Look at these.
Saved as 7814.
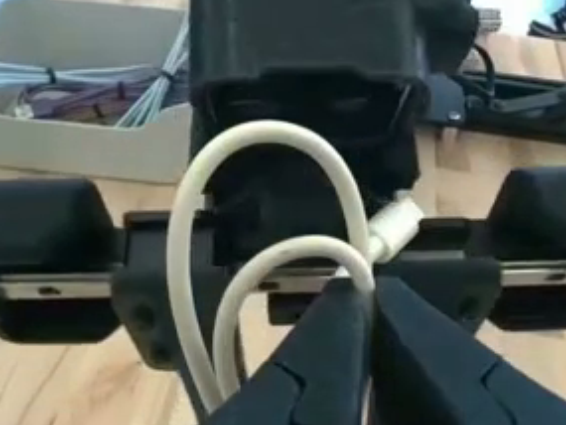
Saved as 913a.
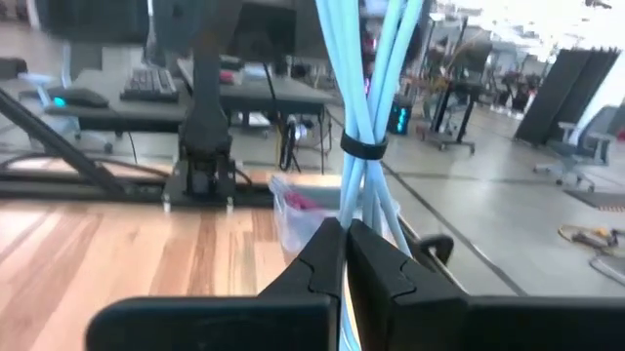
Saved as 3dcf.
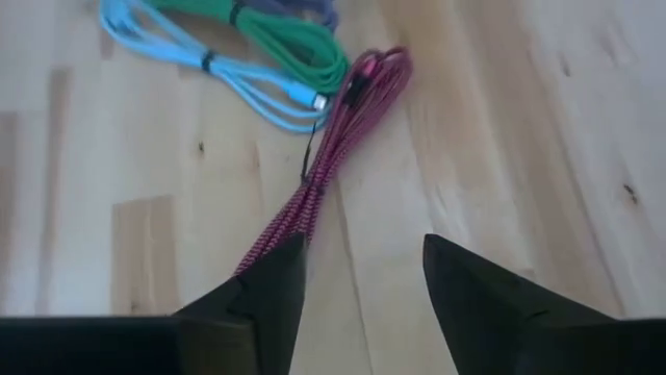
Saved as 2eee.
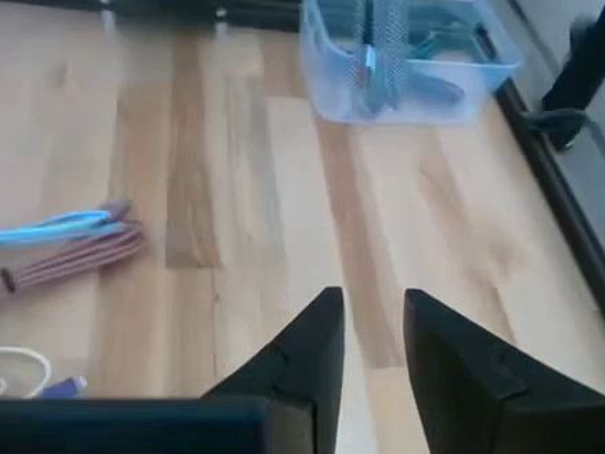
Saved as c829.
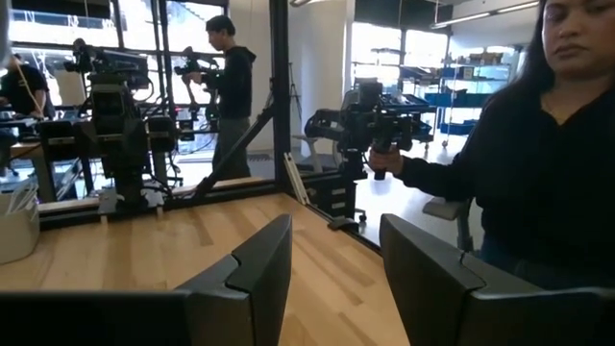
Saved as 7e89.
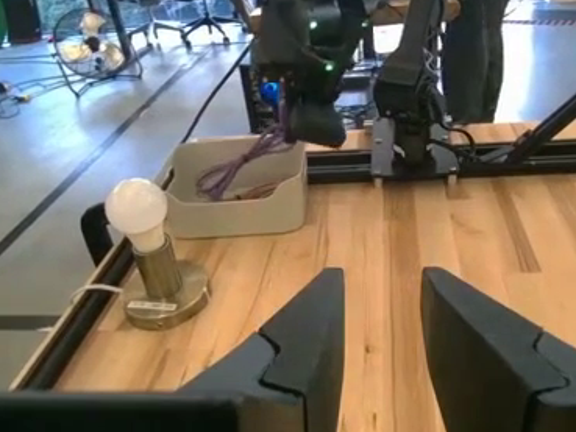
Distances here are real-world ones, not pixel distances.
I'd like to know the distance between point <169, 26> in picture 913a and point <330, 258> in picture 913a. ~12.9 cm
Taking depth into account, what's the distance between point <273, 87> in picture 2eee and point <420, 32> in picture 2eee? ~20.7 cm
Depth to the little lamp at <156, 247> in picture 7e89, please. ~53.8 cm
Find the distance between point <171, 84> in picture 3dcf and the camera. ~21.1 cm
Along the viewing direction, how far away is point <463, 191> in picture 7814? ~52.0 cm
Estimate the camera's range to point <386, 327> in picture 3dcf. ~16.6 cm
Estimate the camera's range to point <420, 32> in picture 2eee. ~52.3 cm
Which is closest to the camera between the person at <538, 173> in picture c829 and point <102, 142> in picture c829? point <102, 142> in picture c829
